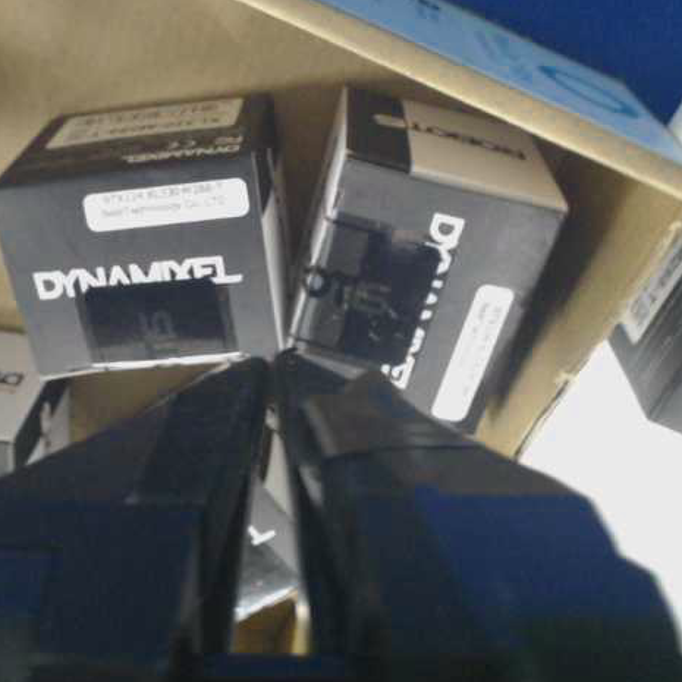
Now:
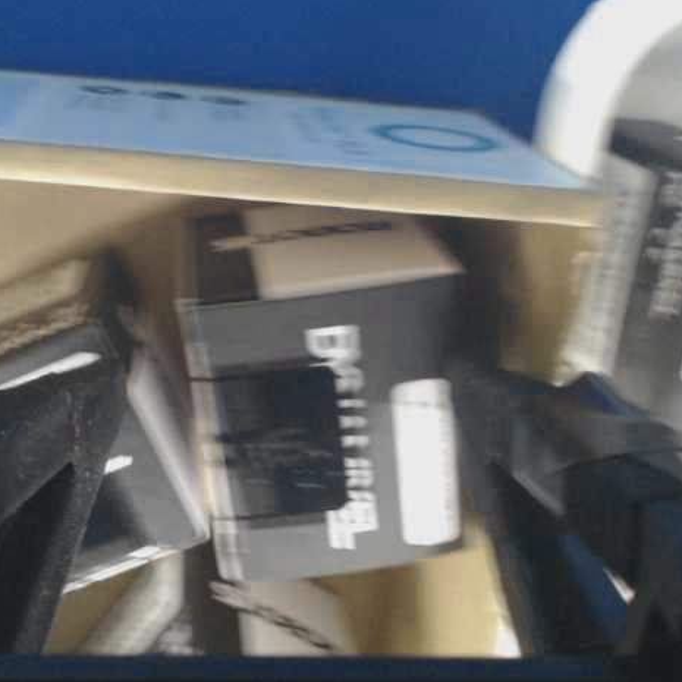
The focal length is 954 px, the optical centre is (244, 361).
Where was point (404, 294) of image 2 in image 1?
[519, 211]
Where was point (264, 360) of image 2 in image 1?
[388, 226]
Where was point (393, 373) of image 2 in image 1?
[485, 272]
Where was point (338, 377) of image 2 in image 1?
[441, 261]
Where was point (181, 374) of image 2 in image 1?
[290, 218]
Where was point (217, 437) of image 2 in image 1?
[321, 271]
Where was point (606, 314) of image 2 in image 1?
[665, 289]
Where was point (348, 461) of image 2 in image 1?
[418, 331]
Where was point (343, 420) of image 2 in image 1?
[430, 297]
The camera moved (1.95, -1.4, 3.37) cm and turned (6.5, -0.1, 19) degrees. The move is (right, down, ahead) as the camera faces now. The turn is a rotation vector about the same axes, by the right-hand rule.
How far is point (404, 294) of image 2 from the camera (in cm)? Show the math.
Same point in image 1: (519, 211)
Lens distortion: small
Corrected for the turn = (519, 211) rotated by (-6.5, 0.1, -19) degrees = (471, 238)
Parallax in x = 471 - 404 = 67 px
Pixels from centre = 471 - 244 = 227 px
Depth = (focal length * move right - pixels from centre * move ahead) / parallax = (954 * 1.95 - 227 * 3.37) / 67 = (1860.3 - 764.99) / 67 = 1095.31 / 67 = 16.3 cm
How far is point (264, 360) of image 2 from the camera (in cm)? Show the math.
Same point in image 1: (388, 226)
Lens distortion: small
Corrected for the turn = (388, 226) rotated by (-6.5, 0.1, -19) degrees = (354, 294)
Parallax in x = 354 - 264 = 90 px
Pixels from centre = 354 - 244 = 110 px
Depth = (focal length * move right - pixels from centre * move ahead) / parallax = (954 * 1.95 - 110 * 3.37) / 90 = (1860.3 - 370.7) / 90 = 1489.6 / 90 = 16.6 cm
